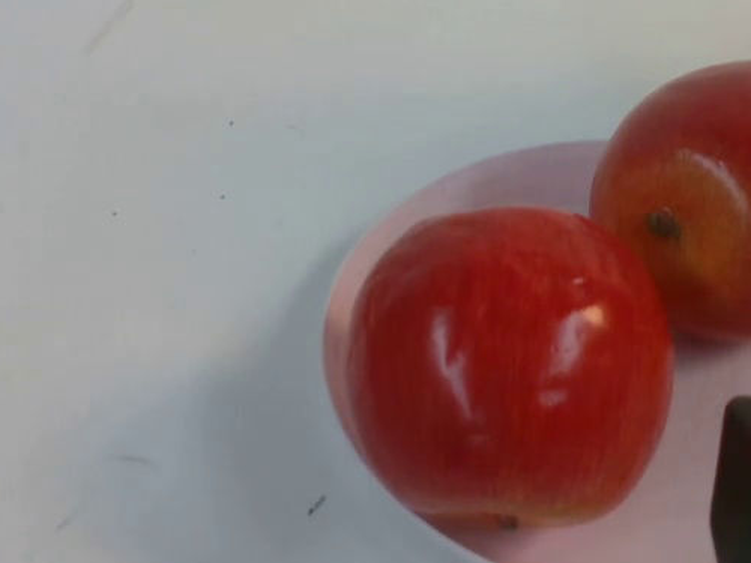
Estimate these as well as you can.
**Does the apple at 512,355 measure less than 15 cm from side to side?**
Yes

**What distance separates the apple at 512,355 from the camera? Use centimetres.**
19 cm

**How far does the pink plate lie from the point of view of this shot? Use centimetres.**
24 cm

